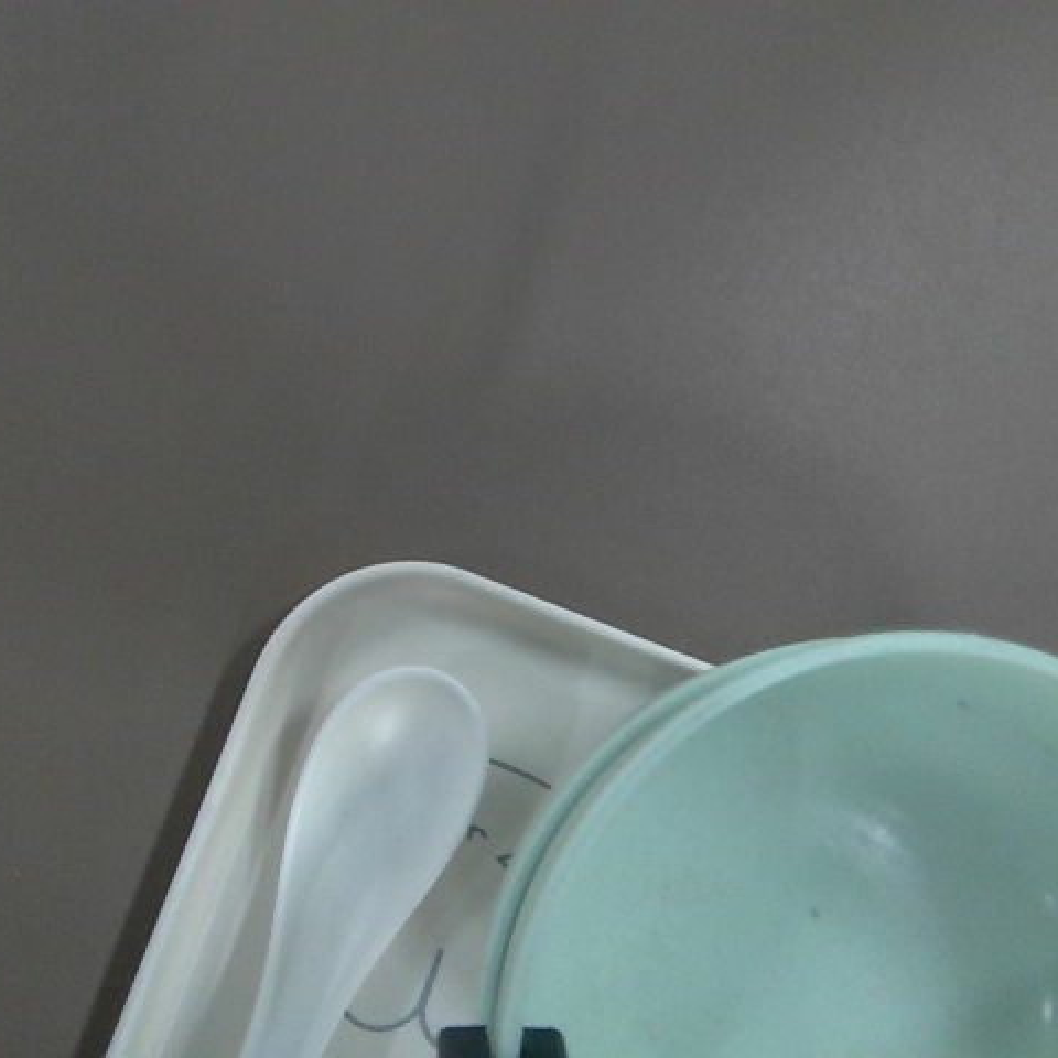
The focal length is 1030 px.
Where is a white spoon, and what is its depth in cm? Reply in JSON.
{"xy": [395, 765], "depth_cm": 21.0}
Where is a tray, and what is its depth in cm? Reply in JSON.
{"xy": [556, 677], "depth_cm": 22.7}
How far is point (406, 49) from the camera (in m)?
0.236
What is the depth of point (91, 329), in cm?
22.5
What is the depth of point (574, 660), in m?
0.227
